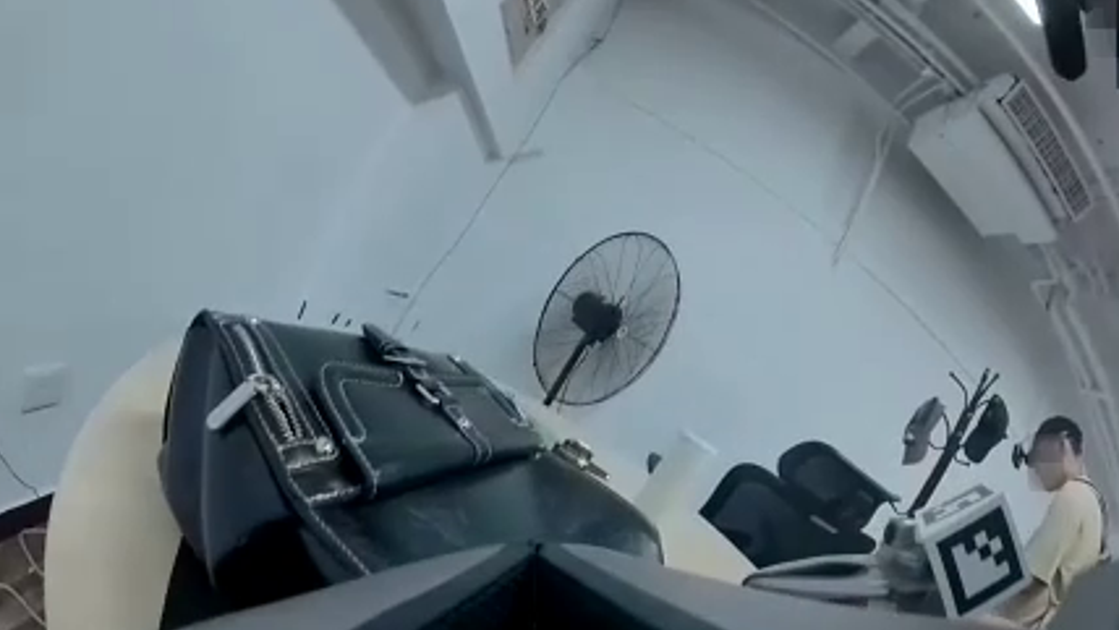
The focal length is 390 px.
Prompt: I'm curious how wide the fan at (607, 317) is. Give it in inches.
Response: 19.6 in, roughly.

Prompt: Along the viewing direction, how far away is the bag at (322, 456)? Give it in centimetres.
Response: About 15.4 cm.

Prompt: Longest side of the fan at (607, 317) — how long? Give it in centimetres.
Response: Around 75.4 cm, longest side.

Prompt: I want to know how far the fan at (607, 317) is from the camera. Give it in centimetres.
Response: Its depth is about 157.5 cm.

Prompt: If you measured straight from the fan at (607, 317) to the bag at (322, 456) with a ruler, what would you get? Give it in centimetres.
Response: That's roughly 149.0 cm.

